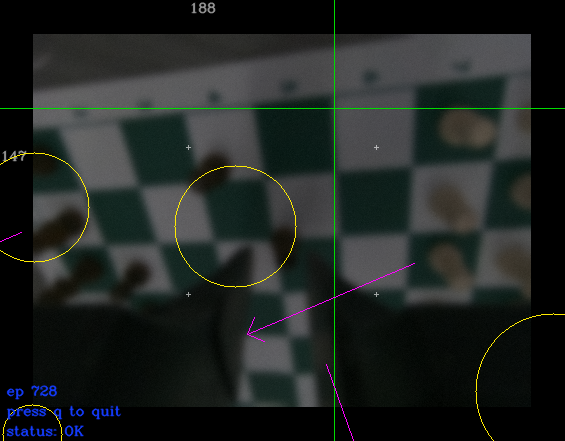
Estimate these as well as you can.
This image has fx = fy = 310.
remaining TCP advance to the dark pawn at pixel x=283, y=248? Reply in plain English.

Counting only the direction the gripper points, the dark pawn at pixel x=283, y=248 is ahead of the jaw tips by 0.6 cm.

